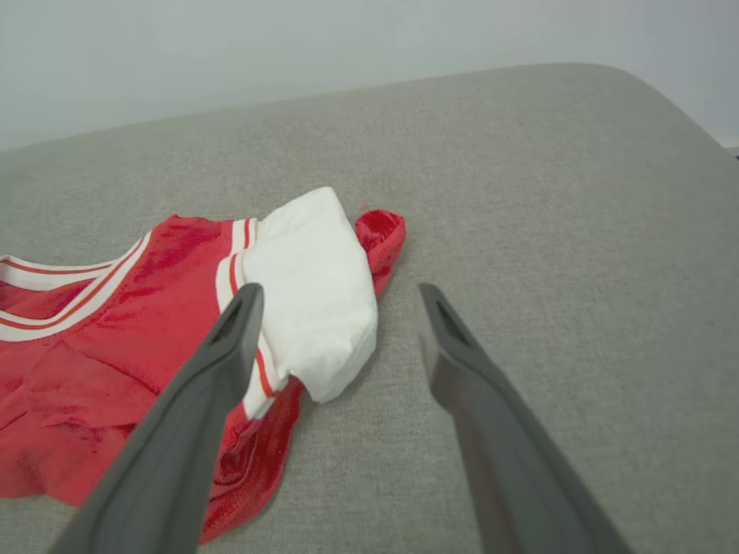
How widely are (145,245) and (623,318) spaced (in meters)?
0.301

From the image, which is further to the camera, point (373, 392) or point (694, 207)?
point (694, 207)

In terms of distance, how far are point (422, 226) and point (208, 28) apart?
48.0 centimetres

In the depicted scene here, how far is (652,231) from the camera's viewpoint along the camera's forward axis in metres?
0.260

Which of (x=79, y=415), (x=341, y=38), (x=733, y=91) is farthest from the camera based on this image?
(x=733, y=91)

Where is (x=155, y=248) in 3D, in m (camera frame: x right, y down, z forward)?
(-0.146, -0.019, 0.241)

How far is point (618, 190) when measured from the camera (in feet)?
0.933

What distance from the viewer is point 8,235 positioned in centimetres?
29.8

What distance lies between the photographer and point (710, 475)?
178 millimetres

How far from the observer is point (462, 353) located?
0.084m

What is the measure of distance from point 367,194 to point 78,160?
1.088 ft

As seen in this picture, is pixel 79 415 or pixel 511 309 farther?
pixel 511 309

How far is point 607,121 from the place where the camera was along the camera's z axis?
1.122 ft

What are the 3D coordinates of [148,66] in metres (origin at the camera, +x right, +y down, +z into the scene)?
(-0.337, -0.323, 0.532)

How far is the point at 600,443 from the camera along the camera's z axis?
18.8 centimetres

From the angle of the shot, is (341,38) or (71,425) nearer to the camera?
(71,425)

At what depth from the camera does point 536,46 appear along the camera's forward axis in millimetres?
574

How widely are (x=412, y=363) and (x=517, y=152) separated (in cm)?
20.6

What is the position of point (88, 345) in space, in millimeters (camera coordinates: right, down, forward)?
(-154, 38, 190)

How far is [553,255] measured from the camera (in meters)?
0.250

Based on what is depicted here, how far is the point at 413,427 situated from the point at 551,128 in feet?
0.928

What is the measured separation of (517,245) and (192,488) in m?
0.239

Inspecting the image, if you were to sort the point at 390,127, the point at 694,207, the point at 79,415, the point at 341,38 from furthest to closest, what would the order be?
the point at 341,38 → the point at 390,127 → the point at 694,207 → the point at 79,415
